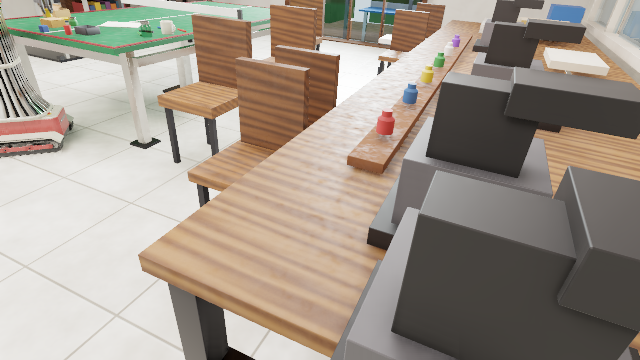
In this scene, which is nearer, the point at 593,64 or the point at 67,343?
the point at 67,343

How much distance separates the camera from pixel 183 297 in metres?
0.806

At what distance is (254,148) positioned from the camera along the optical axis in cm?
182.8

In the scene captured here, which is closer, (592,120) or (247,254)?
(592,120)

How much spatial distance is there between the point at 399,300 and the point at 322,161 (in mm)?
848

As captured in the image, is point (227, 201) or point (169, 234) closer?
point (169, 234)

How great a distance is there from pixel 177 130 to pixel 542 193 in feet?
9.748

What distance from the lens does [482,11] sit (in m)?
5.811

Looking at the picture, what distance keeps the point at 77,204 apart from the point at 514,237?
2.444 metres

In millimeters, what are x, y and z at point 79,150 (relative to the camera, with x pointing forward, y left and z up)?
(2719, 1797, 220)

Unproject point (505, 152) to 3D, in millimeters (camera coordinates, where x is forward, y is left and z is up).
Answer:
(694, -354, 52)

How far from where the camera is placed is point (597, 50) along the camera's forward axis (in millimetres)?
3286

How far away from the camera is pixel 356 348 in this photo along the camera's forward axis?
386 millimetres

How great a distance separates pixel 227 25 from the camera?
2366mm

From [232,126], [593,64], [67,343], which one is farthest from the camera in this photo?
[232,126]

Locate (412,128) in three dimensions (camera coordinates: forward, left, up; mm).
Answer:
(1477, -376, 209)

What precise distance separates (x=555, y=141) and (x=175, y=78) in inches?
162.71

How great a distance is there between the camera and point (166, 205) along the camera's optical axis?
7.166 feet

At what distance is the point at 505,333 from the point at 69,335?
65.01 inches

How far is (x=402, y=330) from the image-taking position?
387 millimetres

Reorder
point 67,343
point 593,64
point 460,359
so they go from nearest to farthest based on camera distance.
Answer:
point 460,359 < point 67,343 < point 593,64

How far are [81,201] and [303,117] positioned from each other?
150.5cm

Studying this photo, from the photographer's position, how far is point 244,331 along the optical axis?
1.477m
